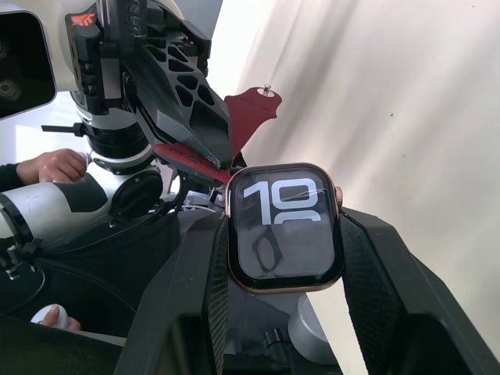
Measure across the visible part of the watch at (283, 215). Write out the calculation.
Real size ≈ 4.1 cm
Opposite edges: (281, 164), (287, 292)
Apparent size = √((287 − 281)² + (292 − 164)²) = 128 px
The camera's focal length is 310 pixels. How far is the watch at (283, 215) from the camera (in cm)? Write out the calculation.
Depth = focal length × real size ÷ apparent size = 310 × 4.1 ÷ 128 = 9.9 cm
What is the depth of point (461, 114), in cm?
13.2
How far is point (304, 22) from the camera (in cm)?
28.1
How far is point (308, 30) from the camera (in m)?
0.27
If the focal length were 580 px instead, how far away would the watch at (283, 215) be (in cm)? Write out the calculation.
Depth = focal length × real size ÷ apparent size = 580 × 4.1 ÷ 128 = 18.6 cm
